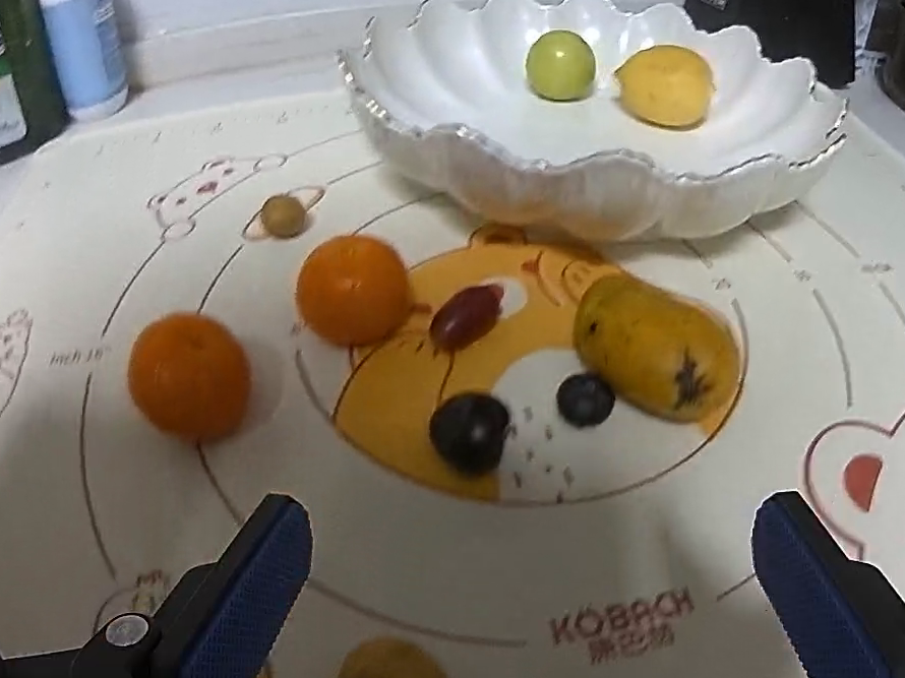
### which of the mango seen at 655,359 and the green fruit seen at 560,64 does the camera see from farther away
My answer is the green fruit.

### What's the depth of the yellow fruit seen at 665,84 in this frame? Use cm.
36.3 cm, roughly.

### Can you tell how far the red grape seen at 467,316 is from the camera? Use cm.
Depth: 24.7 cm.

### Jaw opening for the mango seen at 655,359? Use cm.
About 4.3 cm.

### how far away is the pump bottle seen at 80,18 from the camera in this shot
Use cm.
Approximately 35.0 cm.

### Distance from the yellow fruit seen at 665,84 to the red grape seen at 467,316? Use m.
approx 0.215 m

